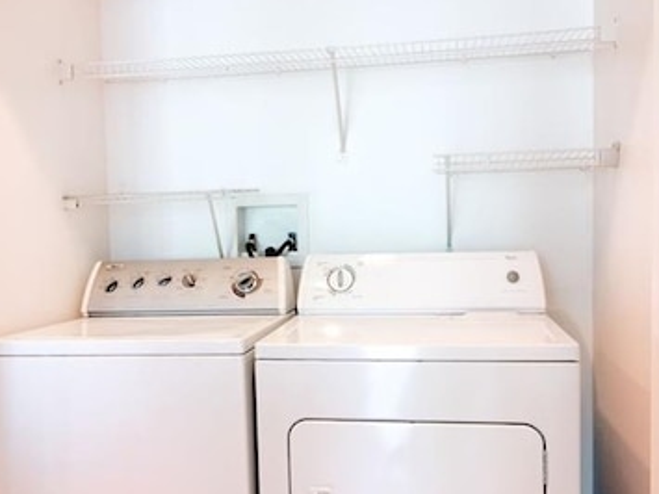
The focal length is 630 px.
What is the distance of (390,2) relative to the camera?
220cm

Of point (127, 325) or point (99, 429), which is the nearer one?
point (99, 429)

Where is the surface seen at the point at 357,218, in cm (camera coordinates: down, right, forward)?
(-10, 10, 224)

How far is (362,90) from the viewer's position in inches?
87.2

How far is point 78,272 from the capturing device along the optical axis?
2145 millimetres

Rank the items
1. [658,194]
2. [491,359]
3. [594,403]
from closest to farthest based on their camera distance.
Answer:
[658,194] → [491,359] → [594,403]

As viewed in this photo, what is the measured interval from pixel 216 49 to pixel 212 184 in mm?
495

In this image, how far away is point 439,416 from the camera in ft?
4.60

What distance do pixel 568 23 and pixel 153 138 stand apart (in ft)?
4.97

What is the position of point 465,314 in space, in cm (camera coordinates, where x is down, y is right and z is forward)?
(21, 42, 194)

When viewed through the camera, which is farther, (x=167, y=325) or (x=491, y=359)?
(x=167, y=325)

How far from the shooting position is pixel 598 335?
2.05 meters

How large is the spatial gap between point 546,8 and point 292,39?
0.87 metres

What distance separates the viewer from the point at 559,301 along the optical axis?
2.13m

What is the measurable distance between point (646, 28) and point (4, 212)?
1733mm

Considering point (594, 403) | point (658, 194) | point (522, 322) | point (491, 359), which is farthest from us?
point (594, 403)

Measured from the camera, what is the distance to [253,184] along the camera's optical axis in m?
2.30

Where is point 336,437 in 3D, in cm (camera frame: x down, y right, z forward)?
(44, 2, 145)

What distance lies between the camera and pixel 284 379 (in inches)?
58.2

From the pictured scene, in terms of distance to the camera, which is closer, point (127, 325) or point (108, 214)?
point (127, 325)

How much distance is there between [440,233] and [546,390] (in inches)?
35.4

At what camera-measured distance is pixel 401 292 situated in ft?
6.53

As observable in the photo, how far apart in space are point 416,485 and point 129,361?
2.45ft
